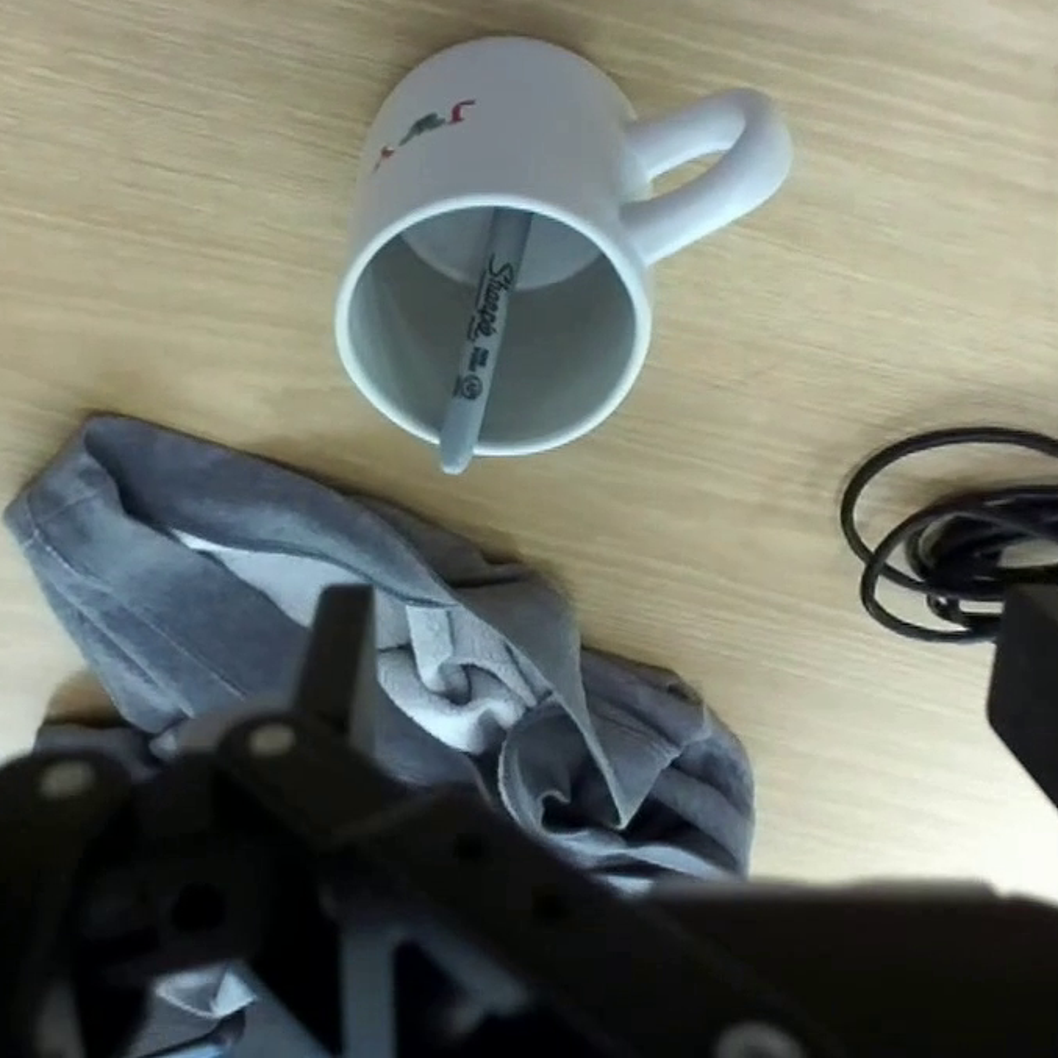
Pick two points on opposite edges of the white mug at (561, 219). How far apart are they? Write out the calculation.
Physical size ≈ 12.4 cm
Edges: (507, 455), (597, 69)
Size in the image = √((597 − 507)² + (455 − 69)²) = 396 px
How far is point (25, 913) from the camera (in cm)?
9.0
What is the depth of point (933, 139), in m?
0.382
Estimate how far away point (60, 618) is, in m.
0.515
